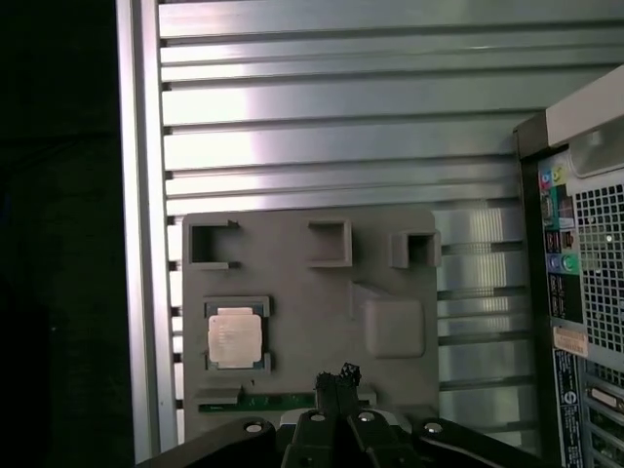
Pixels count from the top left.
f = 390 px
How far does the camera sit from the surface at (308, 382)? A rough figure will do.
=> Roughly 33 centimeters.
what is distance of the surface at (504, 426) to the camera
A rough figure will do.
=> 34 centimeters, roughly.
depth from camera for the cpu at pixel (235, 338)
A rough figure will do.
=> I'd say 31 centimeters.
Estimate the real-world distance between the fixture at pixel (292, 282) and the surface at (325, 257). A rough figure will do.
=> Just about 3 centimeters.
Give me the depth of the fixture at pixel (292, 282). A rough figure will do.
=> Close to 33 centimeters.
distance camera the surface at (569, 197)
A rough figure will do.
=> I'd say 29 centimeters.
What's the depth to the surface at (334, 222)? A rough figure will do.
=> I'd say 30 centimeters.
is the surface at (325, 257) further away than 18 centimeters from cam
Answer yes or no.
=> Yes
